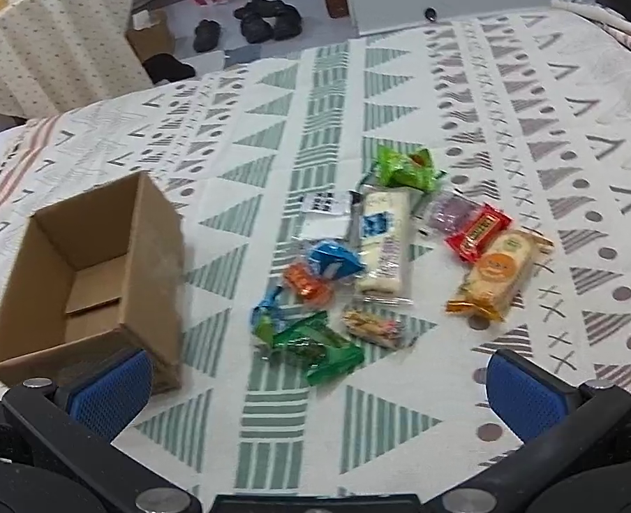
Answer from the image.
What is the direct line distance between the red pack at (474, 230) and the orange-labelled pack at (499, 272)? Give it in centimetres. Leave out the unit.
6.0
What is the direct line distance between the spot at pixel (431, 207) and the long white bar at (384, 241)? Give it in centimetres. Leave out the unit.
6.2
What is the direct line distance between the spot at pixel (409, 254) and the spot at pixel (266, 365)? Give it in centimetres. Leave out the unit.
15.6
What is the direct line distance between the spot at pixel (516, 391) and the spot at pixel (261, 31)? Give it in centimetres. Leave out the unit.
208.5
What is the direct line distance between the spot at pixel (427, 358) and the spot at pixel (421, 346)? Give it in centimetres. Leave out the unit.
1.2
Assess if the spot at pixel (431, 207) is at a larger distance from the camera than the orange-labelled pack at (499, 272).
yes
